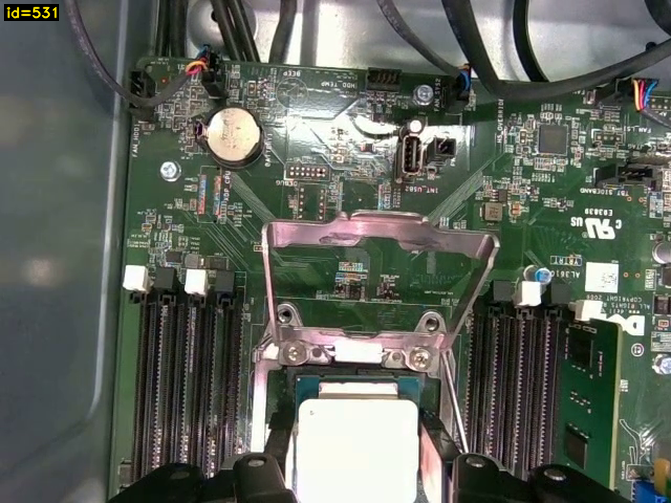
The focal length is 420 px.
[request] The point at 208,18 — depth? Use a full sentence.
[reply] Relative to the camera, the point at 208,18 sits at a depth of 17.3 centimeters.
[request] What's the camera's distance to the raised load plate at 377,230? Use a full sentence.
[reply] The camera's distance to the raised load plate at 377,230 comes out to 15.9 centimeters.
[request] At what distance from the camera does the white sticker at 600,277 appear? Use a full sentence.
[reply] The camera is separated from the white sticker at 600,277 by 16.1 centimeters.
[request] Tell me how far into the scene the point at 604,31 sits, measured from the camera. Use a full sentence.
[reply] Along the camera's viewing axis, the point at 604,31 is 17.5 centimeters out.
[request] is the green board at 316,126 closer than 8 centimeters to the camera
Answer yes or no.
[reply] No.
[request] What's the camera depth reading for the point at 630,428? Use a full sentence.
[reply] In camera coordinates, the point at 630,428 has a depth of 16.1 centimeters.
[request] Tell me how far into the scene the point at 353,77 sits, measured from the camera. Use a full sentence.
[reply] Relative to the camera, the point at 353,77 sits at a depth of 16.0 centimeters.
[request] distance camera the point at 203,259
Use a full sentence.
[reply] The distance from the camera to the point at 203,259 is 15.7 centimeters.
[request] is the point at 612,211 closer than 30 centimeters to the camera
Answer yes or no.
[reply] Yes.
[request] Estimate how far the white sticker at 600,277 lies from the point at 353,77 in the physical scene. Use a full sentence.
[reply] The point at 353,77 and the white sticker at 600,277 sit about 12.3 centimeters from each other.
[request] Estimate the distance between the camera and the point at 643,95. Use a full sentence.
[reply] As far as I can tell, the point at 643,95 is 14.4 centimeters from the camera.
